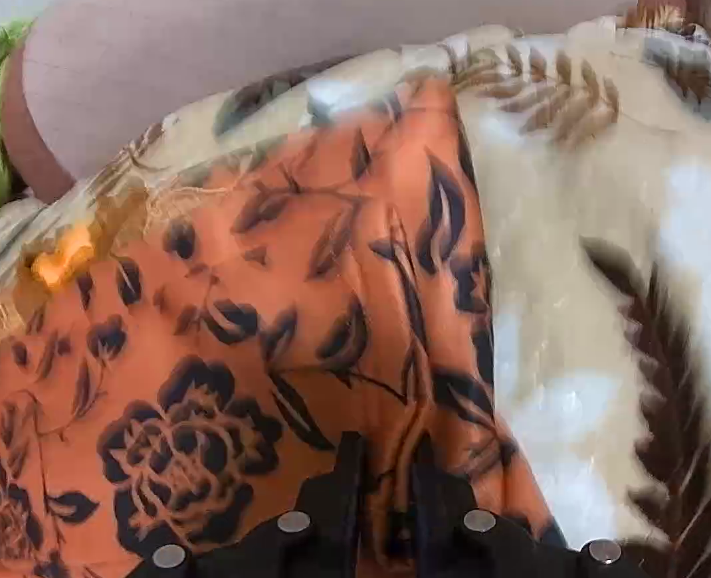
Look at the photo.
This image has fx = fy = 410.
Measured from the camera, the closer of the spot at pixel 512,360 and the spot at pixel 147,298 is the spot at pixel 512,360.
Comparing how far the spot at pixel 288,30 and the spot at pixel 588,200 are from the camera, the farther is the spot at pixel 288,30.
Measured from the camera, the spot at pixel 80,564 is 0.12 m away.
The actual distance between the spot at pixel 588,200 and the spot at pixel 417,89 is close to 0.10 m.
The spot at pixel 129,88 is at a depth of 0.33 m.
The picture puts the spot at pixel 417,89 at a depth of 0.18 m.
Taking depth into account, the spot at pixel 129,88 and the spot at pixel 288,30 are 0.17 m apart.
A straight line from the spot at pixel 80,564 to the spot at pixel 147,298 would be 0.13 m long.
